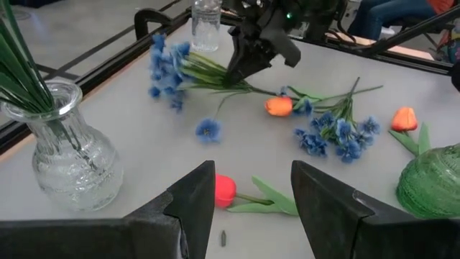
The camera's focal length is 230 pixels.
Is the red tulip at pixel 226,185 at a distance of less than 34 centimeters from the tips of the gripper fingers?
Yes
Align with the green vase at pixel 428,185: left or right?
right
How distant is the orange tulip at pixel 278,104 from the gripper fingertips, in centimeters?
29.1
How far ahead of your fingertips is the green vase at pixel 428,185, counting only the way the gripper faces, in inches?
5.1
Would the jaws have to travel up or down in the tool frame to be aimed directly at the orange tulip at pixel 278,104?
down
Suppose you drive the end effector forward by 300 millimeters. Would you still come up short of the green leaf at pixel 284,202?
No
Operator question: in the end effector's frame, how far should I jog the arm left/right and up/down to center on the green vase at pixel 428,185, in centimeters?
21.3 to the right, 9.2 down
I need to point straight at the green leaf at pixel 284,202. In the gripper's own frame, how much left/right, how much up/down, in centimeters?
5.0 to the right, 11.4 down
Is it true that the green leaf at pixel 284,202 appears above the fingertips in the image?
No
